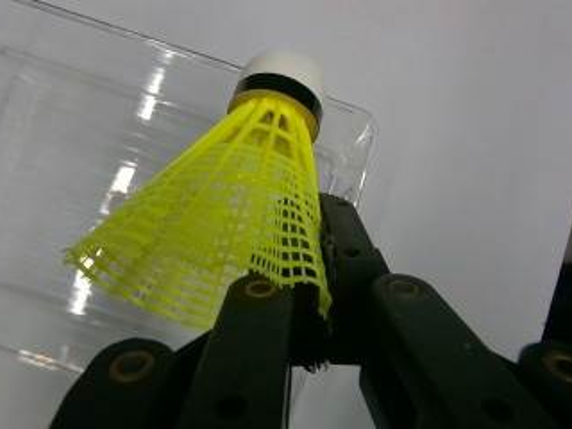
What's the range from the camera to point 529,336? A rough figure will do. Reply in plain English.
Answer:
The range from the camera to point 529,336 is 27 cm.
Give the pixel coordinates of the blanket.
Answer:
I can't see the blanket here.
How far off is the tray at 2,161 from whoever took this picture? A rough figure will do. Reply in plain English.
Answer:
The image puts the tray at 2,161 at a depth of 24 cm.
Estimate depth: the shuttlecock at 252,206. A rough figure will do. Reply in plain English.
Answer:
The camera sees the shuttlecock at 252,206 at a depth of 9 cm.
